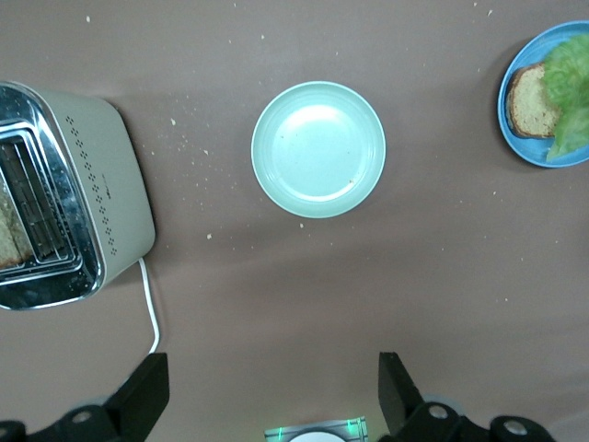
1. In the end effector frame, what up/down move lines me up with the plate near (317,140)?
157 mm up
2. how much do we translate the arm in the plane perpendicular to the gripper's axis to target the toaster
234 mm left, then 47 mm up
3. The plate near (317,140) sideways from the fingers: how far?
41 mm right
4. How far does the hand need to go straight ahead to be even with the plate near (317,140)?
About 391 mm
